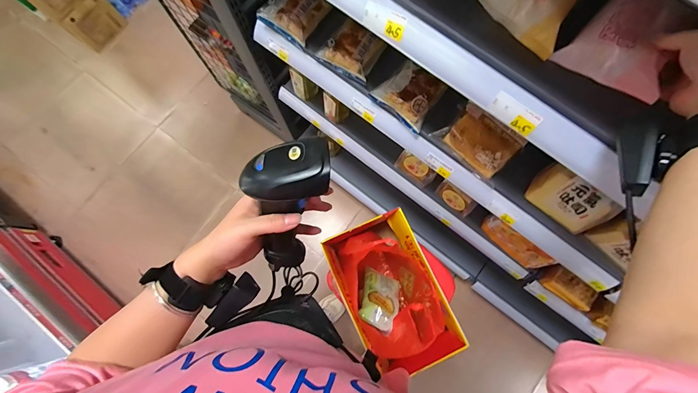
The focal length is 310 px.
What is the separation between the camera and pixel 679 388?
16.5 centimetres

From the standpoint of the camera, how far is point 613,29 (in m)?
0.33

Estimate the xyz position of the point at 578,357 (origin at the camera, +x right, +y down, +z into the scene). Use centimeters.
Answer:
(15.0, 10.5, 20.3)

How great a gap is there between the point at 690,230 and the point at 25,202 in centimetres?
202.5

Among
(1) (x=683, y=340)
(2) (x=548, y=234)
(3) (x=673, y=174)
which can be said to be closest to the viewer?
(1) (x=683, y=340)

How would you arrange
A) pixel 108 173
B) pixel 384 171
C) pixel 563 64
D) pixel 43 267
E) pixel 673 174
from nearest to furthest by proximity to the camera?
pixel 673 174
pixel 563 64
pixel 384 171
pixel 43 267
pixel 108 173

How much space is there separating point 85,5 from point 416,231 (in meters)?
1.72

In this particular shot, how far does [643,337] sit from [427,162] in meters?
0.46

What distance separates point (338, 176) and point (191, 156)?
70.5 centimetres

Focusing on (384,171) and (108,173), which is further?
(108,173)

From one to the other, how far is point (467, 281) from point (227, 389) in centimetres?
118.9

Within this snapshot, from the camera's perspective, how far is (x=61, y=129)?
145.9cm

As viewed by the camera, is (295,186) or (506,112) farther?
(506,112)

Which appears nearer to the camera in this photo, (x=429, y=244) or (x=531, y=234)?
(x=531, y=234)

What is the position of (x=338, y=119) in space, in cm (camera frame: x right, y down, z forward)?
(-2.9, -21.6, 87.8)

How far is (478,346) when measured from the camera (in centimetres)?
114.0

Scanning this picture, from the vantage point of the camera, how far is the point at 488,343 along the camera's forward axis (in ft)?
3.67

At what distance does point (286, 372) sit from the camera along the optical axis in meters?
0.25

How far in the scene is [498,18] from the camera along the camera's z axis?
0.36 m

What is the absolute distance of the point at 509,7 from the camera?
1.152 feet

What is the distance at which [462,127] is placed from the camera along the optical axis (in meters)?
0.58

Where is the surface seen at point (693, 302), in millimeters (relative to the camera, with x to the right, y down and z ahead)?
(219, 67, 197)

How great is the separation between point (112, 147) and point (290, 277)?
1295mm
